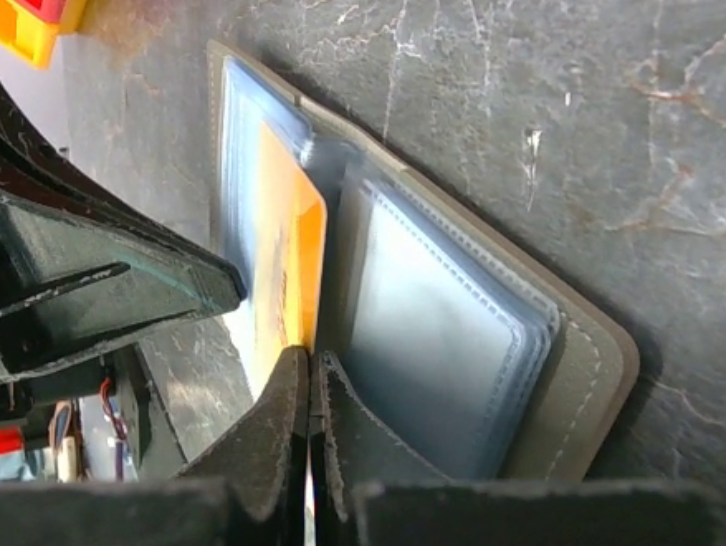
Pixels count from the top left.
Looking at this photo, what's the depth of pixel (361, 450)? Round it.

Close to 9 cm.

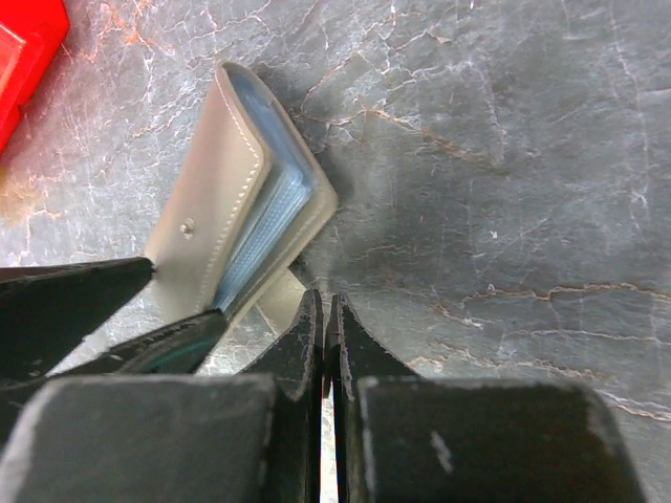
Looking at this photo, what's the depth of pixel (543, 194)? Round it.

Close to 11 cm.

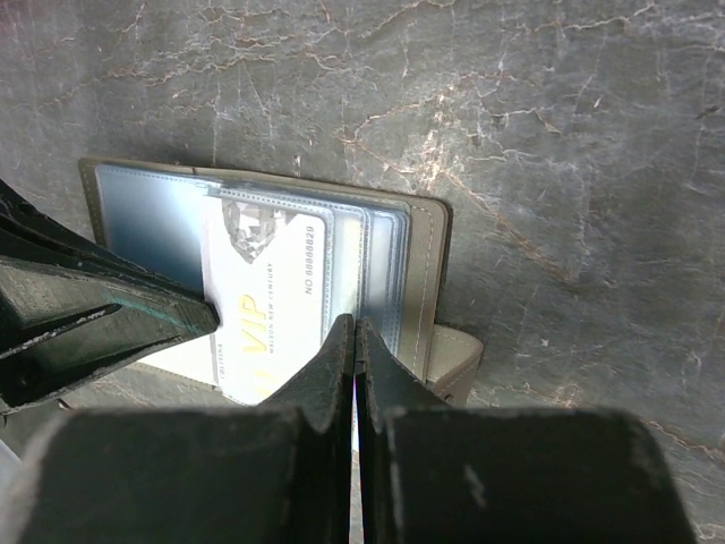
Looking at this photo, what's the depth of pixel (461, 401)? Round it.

Close to 15 cm.

